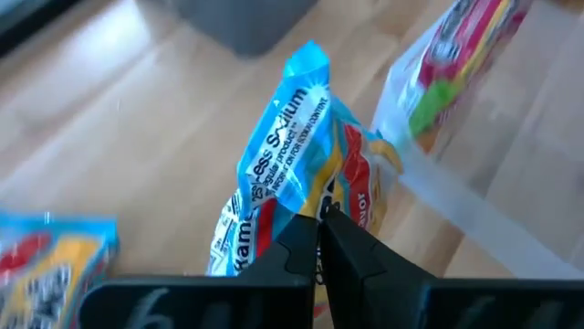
the point at 265,85 → the blue-edged packet at 292,164 length:
183 millimeters.
closest between the point at 535,241 and the blue-edged packet at 292,164:
The blue-edged packet at 292,164.
the point at 512,277 observed depth:
216 millimeters.
farther from camera (the point at 338,284 vs the point at 265,85):
The point at 265,85.
Euclidean the point at 144,165–the point at 535,241:
311 millimeters.
lens-to-point at 207,196 distance:
228 millimeters.
estimated depth of the point at 77,185:
227 millimeters.
the point at 144,165 depth value:
235 millimeters.
